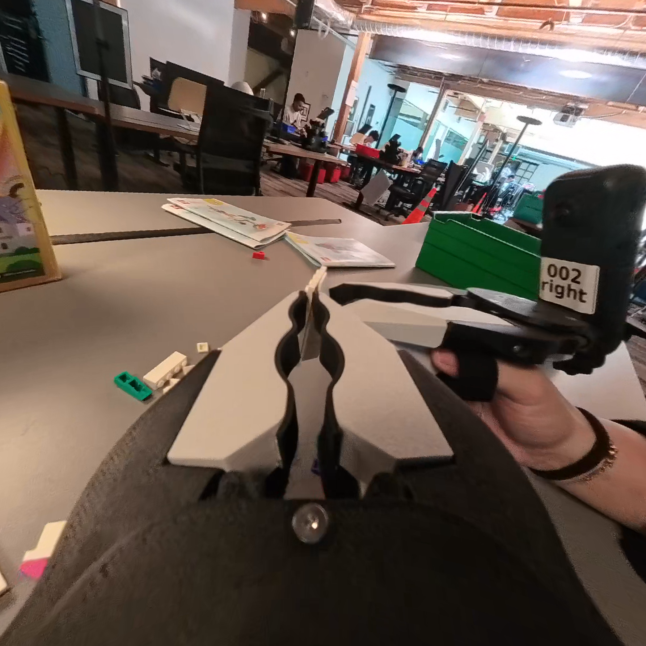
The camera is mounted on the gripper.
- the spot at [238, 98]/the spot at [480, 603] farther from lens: The spot at [238, 98]
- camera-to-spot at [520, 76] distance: 5.0 meters
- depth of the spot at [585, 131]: 5.1 meters
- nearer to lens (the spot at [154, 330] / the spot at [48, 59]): The spot at [154, 330]
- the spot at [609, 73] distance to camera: 4.4 meters
